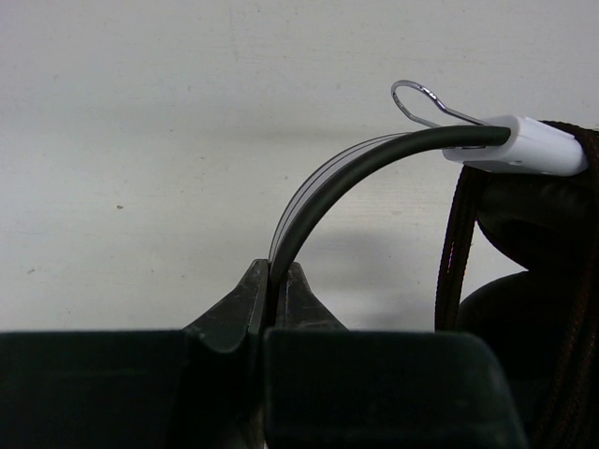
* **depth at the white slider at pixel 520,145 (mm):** 124
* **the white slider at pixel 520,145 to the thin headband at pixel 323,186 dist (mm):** 70
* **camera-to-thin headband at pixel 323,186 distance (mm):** 120
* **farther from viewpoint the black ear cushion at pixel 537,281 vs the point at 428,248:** point at 428,248
